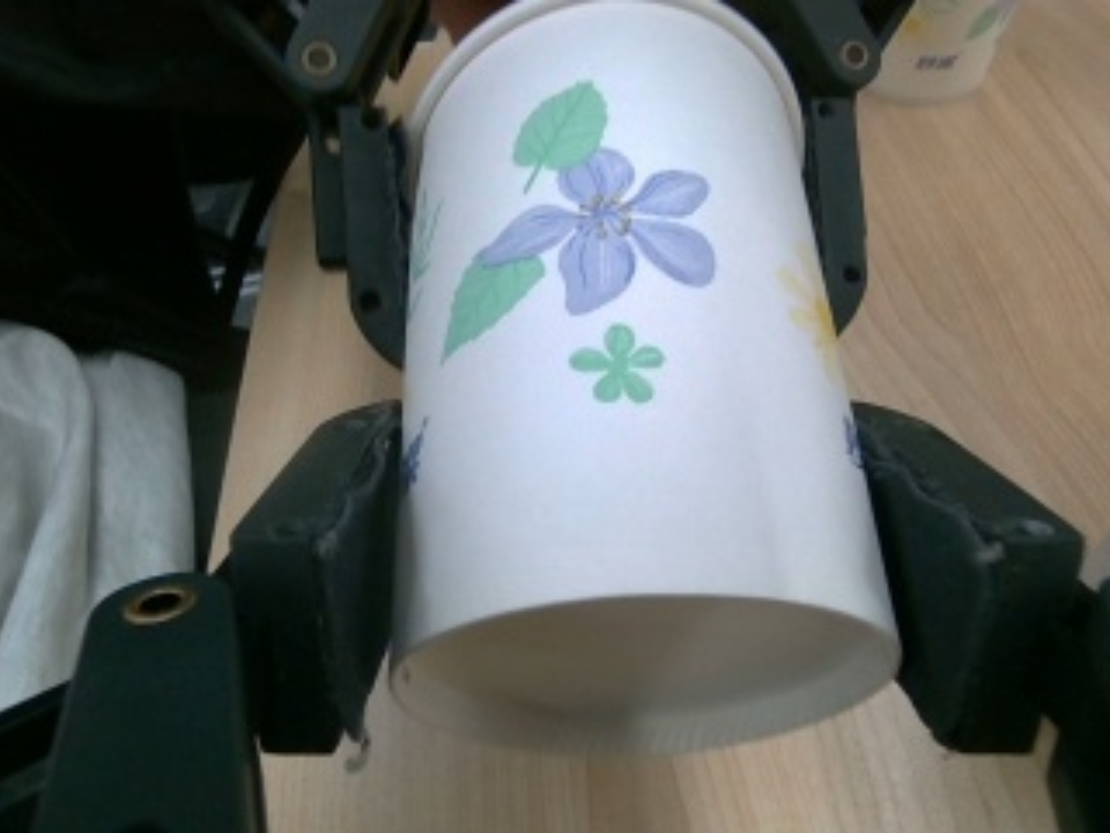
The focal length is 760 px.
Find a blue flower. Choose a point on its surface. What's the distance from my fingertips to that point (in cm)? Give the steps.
Where the fingertips would meet: pixel (616, 474), depth ≈ 11.2 cm
Blue flower: pixel (612, 227), depth ≈ 7.5 cm
Forward = object depth − fingertip depth = 7.5 − 11.2 = -3.7 cm
Right of the fingertips ≈ -0.3 cm
Down from the fingertips ≈ -2.7 cm
Straight-line distance = √(forward² + right² + down²) = √((-3.7)² + (-0.3)² + (-2.7)²) = 4.6 cm
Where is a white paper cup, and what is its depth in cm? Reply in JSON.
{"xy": [643, 602], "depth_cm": 5.9}
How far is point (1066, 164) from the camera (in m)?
0.288
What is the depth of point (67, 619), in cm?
22.7
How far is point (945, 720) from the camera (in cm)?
7.0
